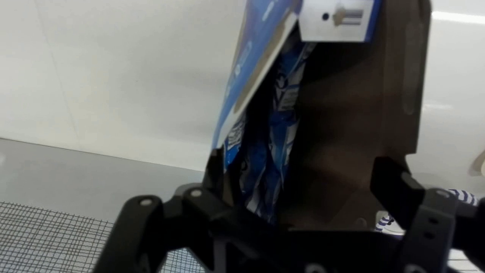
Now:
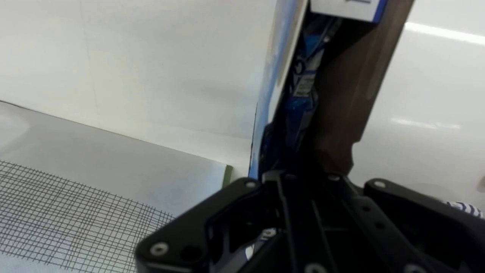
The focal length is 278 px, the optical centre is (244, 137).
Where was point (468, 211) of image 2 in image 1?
[461, 197]
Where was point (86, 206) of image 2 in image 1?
[70, 236]
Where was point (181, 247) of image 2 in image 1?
on the gripper
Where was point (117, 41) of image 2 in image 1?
[87, 61]
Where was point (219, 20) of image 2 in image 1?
[190, 30]
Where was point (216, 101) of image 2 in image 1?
[197, 112]
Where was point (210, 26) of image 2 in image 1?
[182, 37]
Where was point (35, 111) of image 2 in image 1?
[11, 139]
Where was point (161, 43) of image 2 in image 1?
[133, 59]
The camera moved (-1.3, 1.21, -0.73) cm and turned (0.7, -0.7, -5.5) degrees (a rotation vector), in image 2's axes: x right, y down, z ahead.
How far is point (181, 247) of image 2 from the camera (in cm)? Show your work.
Same point in image 1: it moves with the camera, so can't triangulate
Depth by eye: about 8.5 cm
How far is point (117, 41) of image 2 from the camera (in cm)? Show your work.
Same point in image 1: (87, 61)
Lens distortion: small
With the camera's turn undone = (87, 61) rotated by (-0.7, 0.7, 5.5) degrees = (100, 51)
Shift in x = 100 - 117 = -17 px
Pixels from centre = 100 - 244 = -144 px
Depth = (focal length * move right - pixels from centre * move ahead) / shift = (278 * (-1.3) - (-144) * (-0.73)) / (-17) = (-361.4 - 105.12) / (-17) = -466.52 / (-17) = 27.4 cm
